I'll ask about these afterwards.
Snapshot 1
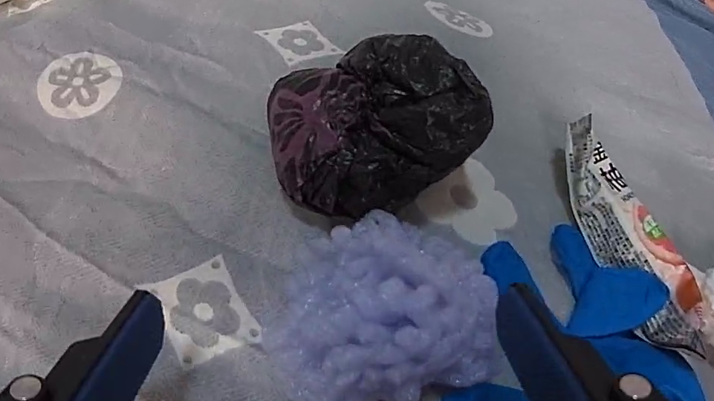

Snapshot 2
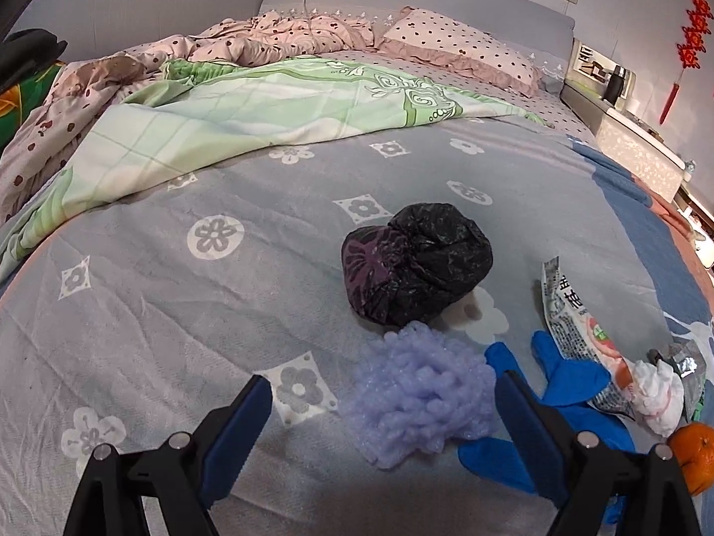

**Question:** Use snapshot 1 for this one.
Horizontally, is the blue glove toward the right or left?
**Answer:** right

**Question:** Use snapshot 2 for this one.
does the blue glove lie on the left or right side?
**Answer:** right

